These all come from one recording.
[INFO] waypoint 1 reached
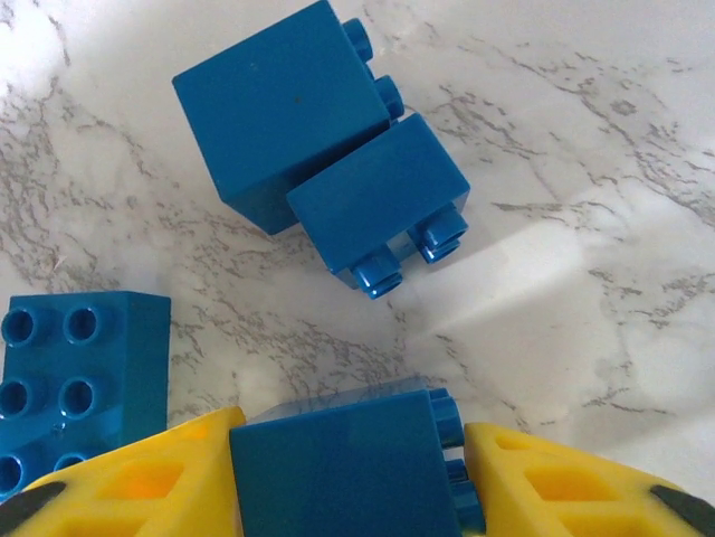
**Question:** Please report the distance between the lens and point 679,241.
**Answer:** About 4.2 in

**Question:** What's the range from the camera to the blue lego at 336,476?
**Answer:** About 3.0 in

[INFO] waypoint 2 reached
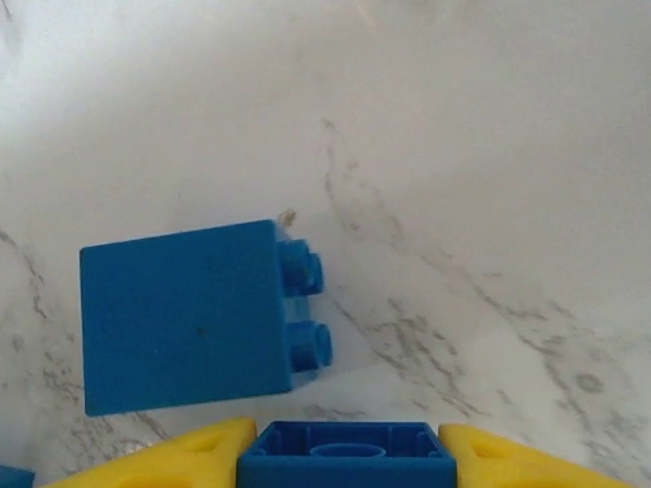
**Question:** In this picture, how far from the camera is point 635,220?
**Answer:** About 4.7 in

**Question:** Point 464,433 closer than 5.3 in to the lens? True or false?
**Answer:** True

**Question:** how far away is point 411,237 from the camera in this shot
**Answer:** About 5.0 in

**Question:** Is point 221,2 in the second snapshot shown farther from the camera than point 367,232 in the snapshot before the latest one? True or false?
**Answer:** True

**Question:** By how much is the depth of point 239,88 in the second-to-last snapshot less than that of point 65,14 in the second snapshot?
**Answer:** 2.3 in

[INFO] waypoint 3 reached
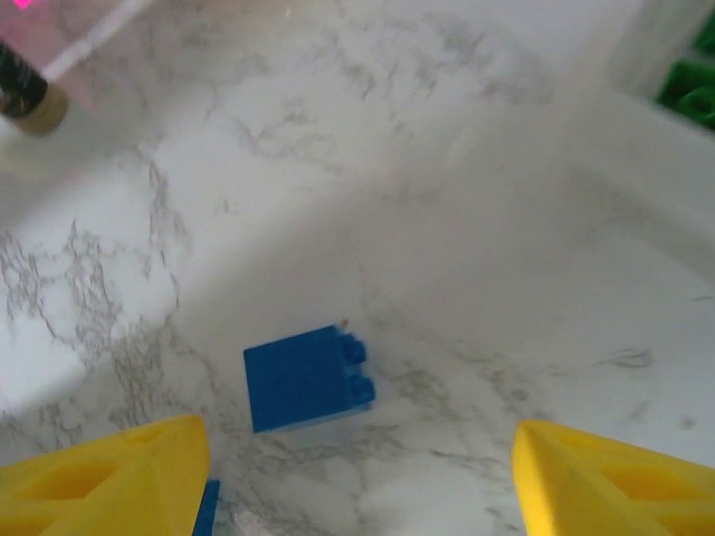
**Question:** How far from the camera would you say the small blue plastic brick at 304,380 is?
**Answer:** About 6.3 in

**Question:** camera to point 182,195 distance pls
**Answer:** About 9.5 in

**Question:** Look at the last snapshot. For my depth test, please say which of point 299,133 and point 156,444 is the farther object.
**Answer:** Point 299,133

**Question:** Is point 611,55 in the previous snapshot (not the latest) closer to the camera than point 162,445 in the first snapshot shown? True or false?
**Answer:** False

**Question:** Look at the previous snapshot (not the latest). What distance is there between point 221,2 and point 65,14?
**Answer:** About 1.8 in

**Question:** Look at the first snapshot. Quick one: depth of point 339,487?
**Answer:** About 3.0 in

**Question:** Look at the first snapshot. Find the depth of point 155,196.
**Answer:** About 5.0 in

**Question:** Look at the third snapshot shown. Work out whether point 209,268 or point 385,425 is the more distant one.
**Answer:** Point 209,268

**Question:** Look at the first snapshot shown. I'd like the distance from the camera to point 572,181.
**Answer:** About 4.4 in

